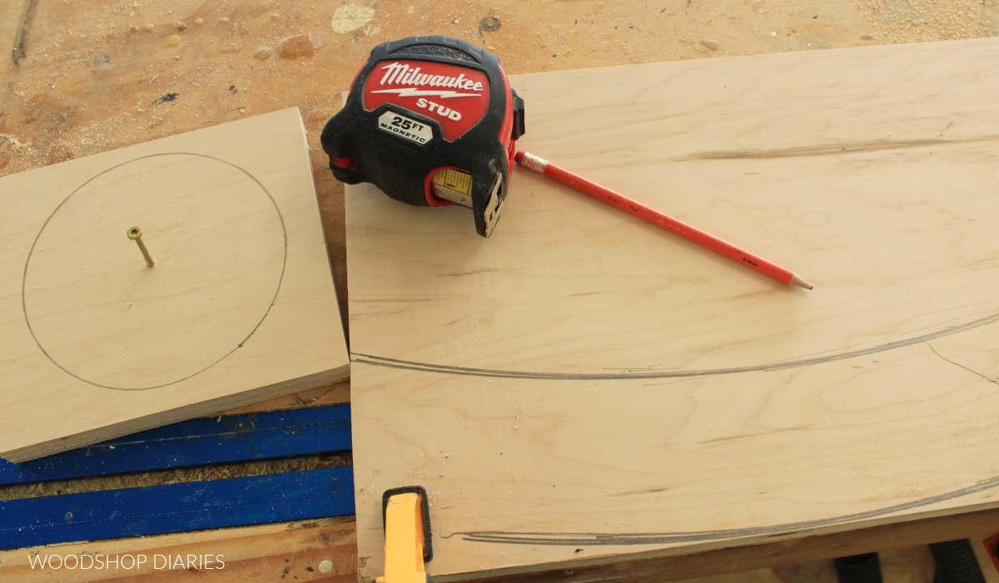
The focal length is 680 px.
From the viewpoint of this photo, the surface at x=198, y=441 is 13.5 inches away.
Between the tape measure seen at x=429, y=125 and the surface at x=694, y=76, the greater distance from the camera belongs to the surface at x=694, y=76.
The camera sees the red pencil at a depth of 13.6 inches.
Looking through the camera, the surface at x=888, y=224 is about 13.8 inches away.
Going straight from the red pencil seen at x=660, y=219 to the pencil-drawn circle seen at x=165, y=297 covers 10.1 inches.
Along the camera's viewing axis, the pencil-drawn circle is 13.6 inches out.
